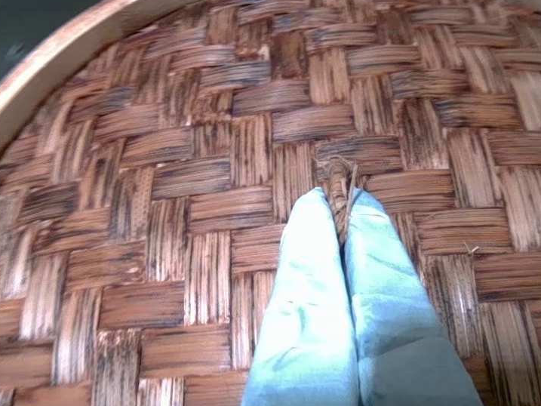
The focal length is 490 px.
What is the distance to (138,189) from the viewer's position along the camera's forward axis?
0.178 m

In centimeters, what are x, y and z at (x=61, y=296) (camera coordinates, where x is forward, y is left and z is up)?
(16.4, 6.9, -3.1)

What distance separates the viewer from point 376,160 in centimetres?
17.4

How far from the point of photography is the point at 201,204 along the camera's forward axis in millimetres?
174

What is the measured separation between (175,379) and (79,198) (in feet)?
0.243

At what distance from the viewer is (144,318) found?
0.159 m

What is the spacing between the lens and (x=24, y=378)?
6.07 inches

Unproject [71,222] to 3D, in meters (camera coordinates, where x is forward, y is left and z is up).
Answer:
(0.174, 0.070, -0.007)

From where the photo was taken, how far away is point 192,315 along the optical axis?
15.8 centimetres

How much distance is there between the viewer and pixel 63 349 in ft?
0.514

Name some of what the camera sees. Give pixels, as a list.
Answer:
- lid (336, 62)

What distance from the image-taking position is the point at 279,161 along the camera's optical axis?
0.179m

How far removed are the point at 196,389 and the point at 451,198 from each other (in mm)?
104

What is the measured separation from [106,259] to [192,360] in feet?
0.154
